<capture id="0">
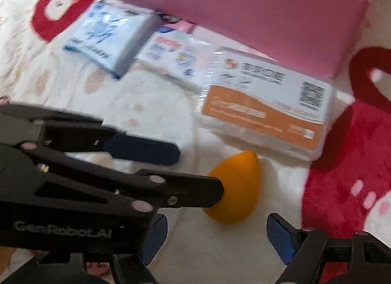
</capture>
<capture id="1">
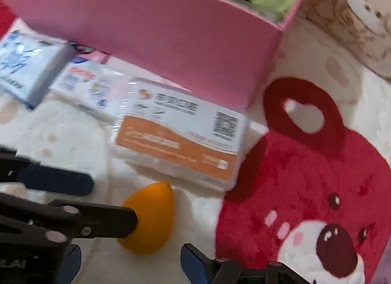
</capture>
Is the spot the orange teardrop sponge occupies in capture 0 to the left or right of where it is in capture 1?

right

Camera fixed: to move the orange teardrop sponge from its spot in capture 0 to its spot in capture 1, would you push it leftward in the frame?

yes

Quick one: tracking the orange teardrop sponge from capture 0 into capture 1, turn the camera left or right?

left

